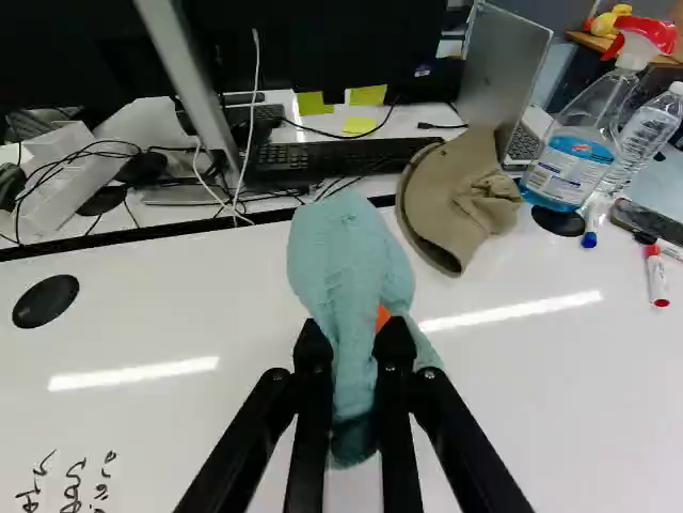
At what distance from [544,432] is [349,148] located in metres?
0.543

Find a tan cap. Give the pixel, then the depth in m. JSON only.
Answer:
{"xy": [461, 203], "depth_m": 0.421}

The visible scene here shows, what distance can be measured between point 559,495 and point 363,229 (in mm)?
312

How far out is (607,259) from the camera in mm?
393

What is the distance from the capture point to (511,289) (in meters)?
0.363

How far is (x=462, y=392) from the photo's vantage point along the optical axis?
0.922ft

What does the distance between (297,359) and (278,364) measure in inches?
7.72

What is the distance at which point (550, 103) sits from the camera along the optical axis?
6.721 feet

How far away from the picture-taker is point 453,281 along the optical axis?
37.2 centimetres

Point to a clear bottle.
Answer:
[650, 135]

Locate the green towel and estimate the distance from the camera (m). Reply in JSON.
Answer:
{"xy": [348, 258], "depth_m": 0.123}

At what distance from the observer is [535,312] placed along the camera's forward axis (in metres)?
0.340

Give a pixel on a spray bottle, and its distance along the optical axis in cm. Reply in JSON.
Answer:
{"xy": [570, 159], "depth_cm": 39.4}

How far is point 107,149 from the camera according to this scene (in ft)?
1.622

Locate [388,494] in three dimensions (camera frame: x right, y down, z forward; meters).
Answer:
(0.012, 0.072, 0.079)

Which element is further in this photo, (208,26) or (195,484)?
(208,26)

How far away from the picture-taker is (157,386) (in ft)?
0.920

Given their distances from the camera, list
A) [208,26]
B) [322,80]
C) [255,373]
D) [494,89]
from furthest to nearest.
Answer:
[494,89]
[322,80]
[208,26]
[255,373]

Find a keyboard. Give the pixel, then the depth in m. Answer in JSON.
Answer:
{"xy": [320, 157], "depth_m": 0.510}

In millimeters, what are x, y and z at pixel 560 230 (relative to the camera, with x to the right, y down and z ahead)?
(356, -60, 428)

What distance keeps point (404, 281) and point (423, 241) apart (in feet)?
0.936

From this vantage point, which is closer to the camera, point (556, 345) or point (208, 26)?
point (556, 345)
